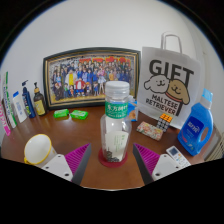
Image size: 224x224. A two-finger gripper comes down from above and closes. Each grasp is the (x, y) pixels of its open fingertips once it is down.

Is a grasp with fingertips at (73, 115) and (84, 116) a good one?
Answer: No

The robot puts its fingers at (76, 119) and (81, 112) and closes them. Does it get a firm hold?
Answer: Yes

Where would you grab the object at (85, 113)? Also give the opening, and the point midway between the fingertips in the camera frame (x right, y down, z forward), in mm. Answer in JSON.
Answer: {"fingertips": [[80, 121], [90, 113]], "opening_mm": 71, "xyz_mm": [-127, 26, 401]}

